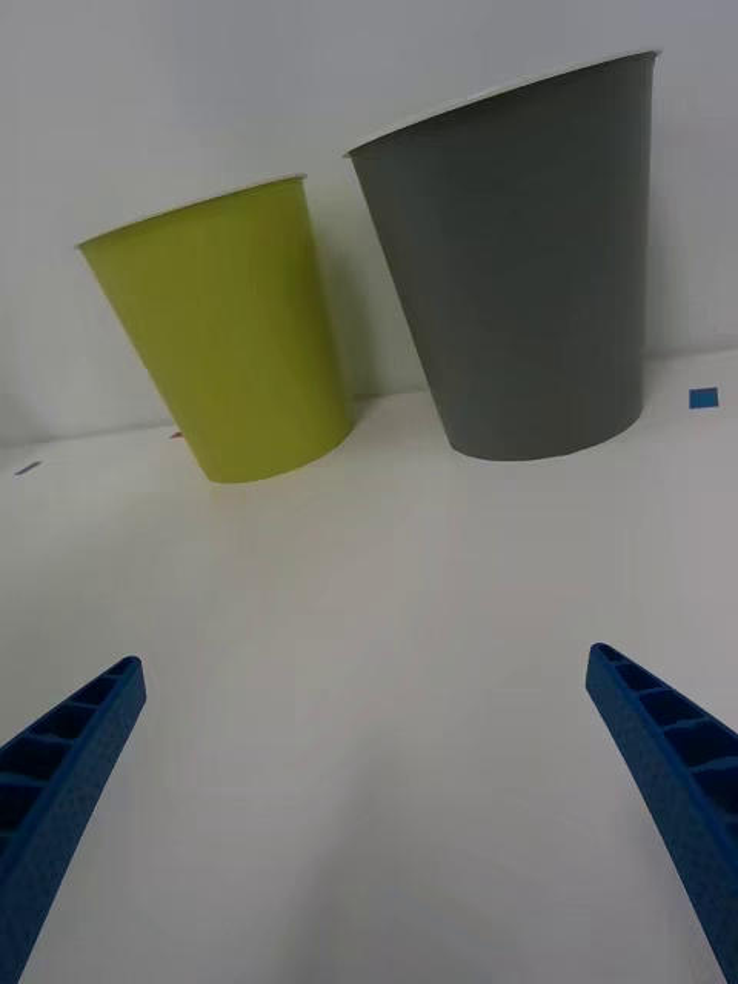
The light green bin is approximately 16.8 cm in width.
